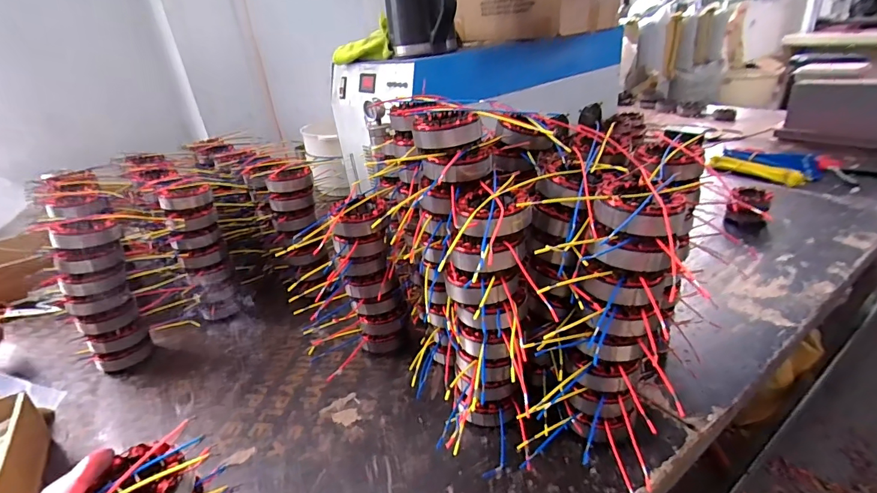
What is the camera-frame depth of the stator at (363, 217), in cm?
63.6
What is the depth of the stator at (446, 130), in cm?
55.9
